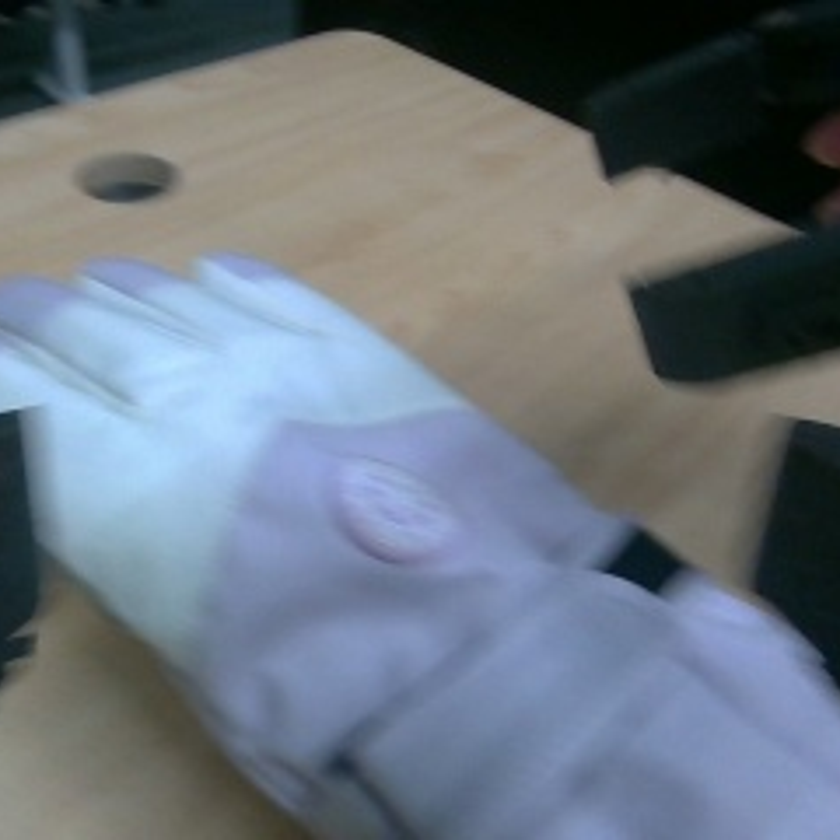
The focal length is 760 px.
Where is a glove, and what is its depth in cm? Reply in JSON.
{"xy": [355, 526], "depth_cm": 15.5}
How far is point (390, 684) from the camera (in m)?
0.144
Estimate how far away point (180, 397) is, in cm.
17.9
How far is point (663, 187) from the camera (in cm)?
42.5
